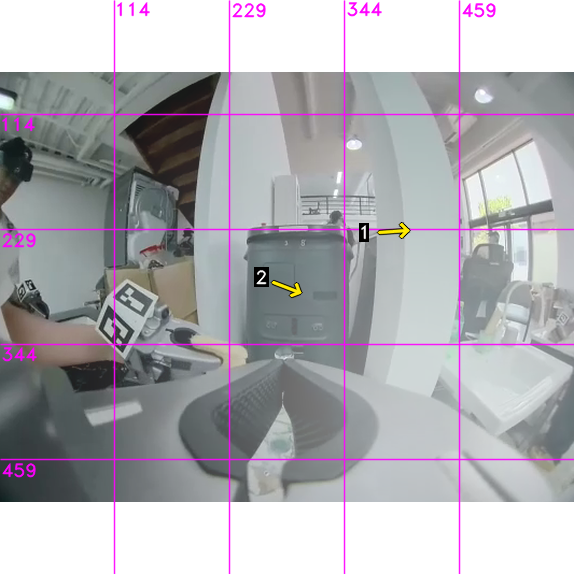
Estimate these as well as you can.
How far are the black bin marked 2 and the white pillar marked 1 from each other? about 51.4 centimeters
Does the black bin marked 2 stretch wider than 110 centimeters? no
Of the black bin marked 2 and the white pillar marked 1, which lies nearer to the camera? the white pillar
